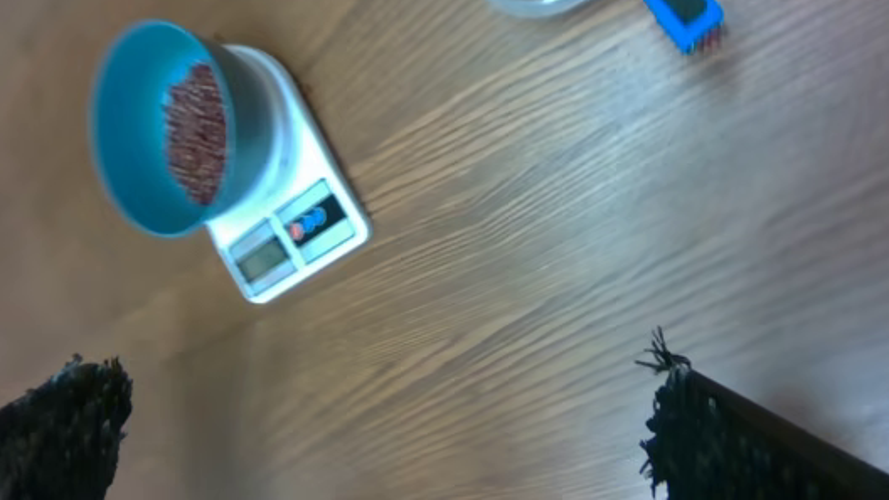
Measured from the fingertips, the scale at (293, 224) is 15 inches away.
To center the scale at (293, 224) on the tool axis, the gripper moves 4 inches to the left and 6 inches down.
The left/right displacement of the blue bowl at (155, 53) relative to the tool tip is 8 inches to the left.
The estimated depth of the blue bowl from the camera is 18 inches.
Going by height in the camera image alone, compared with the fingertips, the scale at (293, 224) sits higher.
